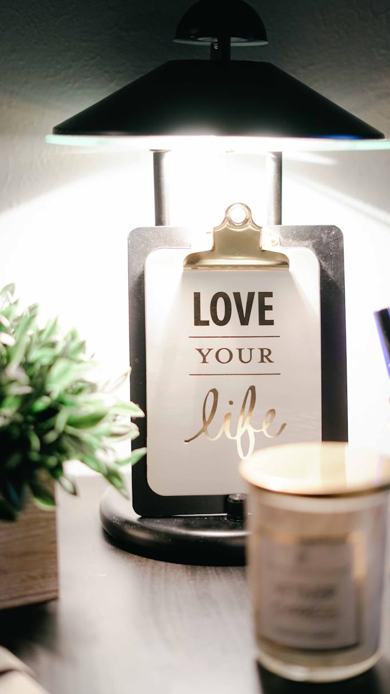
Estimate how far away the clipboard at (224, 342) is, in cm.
68.1
